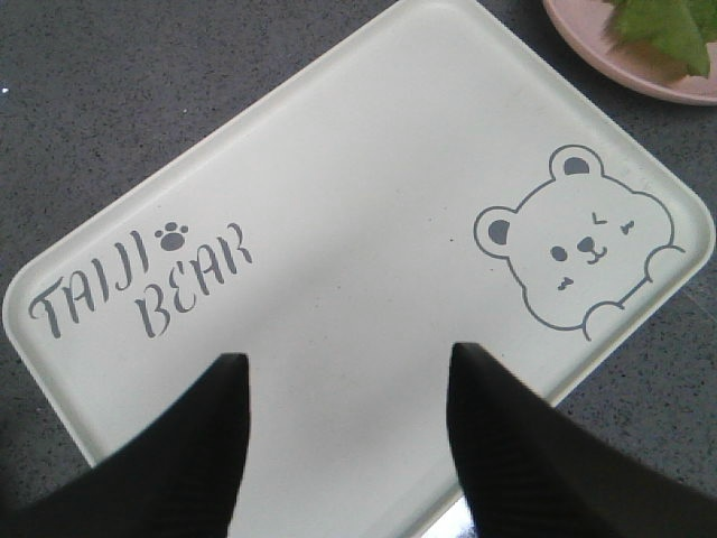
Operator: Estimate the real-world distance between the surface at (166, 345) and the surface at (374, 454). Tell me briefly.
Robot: That's roughly 13.9 cm.
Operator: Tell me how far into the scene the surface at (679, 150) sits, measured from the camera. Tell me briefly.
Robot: I'd estimate 37.2 cm.
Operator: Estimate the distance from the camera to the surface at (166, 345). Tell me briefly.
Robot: The surface at (166, 345) sits about 33.5 cm away.
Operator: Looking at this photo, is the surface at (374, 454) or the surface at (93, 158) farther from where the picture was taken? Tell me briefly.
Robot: The surface at (93, 158), by depth.
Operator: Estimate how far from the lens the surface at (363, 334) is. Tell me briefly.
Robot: It's roughly 33.4 cm from the lens.
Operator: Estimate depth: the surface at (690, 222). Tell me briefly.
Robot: The depth is 35.1 cm.
